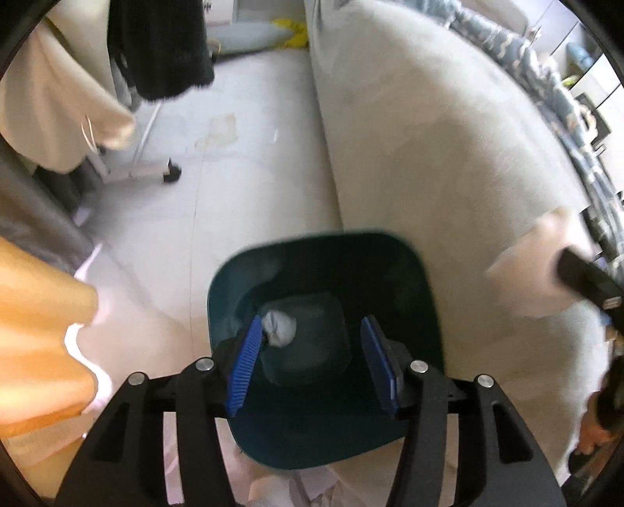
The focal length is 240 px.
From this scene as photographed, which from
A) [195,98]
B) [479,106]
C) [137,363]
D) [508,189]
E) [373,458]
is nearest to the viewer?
[508,189]

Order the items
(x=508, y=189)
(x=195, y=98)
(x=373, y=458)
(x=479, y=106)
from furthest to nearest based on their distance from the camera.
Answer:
(x=195, y=98) > (x=373, y=458) > (x=479, y=106) > (x=508, y=189)

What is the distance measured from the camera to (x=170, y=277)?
453 mm

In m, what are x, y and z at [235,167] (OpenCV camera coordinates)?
(-0.191, -0.232, 0.566)

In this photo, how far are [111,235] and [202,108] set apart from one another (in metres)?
0.484

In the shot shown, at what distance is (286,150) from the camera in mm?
615

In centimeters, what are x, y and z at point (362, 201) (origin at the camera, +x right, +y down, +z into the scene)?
(8.6, -9.2, 37.7)

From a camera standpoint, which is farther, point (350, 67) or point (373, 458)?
point (350, 67)

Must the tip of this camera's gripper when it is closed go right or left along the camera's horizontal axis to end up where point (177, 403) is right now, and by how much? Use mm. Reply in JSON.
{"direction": "left", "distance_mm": 39}

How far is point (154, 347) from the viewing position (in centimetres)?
40.3

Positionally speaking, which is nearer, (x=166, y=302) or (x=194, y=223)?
(x=166, y=302)

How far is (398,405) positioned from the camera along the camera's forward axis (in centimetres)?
6.2

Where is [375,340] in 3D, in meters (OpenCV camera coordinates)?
(0.028, 0.035, 0.094)

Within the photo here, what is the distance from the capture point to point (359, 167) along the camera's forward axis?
384 millimetres

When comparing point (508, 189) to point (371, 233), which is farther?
point (371, 233)

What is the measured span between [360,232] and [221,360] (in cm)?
19.1

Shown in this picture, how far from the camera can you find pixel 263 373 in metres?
0.412

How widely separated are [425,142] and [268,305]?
380 mm

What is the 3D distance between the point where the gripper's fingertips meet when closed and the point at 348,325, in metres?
0.361

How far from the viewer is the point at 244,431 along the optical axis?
0.583 ft

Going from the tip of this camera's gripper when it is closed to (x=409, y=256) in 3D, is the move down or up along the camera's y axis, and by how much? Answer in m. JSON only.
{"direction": "up", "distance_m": 0.037}

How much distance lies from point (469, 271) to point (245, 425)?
25.9 cm

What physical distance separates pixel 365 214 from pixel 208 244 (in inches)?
13.26

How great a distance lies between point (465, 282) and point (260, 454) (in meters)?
0.246

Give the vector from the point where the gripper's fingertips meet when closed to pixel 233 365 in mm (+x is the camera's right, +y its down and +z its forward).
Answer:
(-27, 4, -53)

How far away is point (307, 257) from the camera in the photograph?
0.285 metres

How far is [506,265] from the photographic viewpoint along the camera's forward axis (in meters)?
0.148
